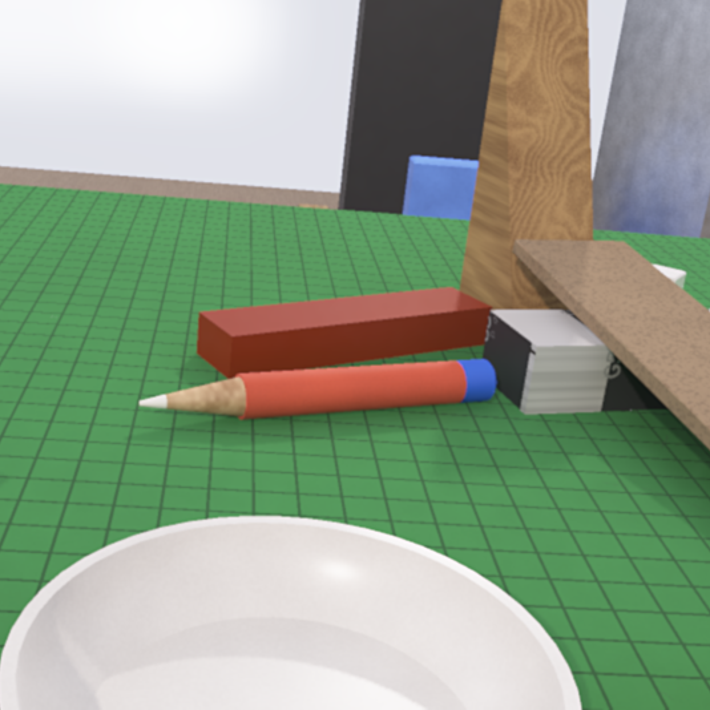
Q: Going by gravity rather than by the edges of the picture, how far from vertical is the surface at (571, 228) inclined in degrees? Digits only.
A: 21
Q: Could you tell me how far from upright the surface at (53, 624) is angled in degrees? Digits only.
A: 22
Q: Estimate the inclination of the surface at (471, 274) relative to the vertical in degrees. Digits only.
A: 0
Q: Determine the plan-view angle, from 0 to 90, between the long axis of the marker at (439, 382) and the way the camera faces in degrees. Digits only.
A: 64
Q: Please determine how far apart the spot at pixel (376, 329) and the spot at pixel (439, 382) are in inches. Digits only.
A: 1.9
